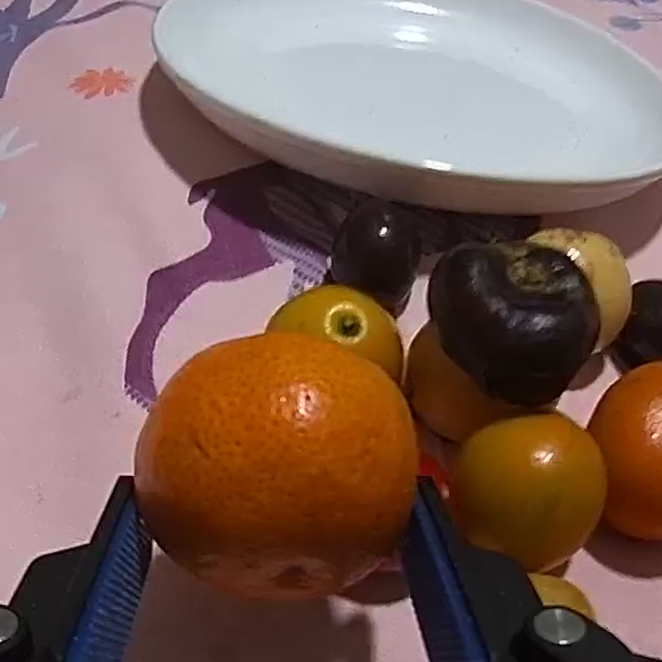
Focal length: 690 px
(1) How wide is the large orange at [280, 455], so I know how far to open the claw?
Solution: It measures about 4.3 centimeters.
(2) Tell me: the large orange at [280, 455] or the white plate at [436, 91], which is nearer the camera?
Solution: Pretty sure it's the large orange.
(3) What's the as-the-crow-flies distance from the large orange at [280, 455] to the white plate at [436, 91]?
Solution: 27.5 centimeters or so.
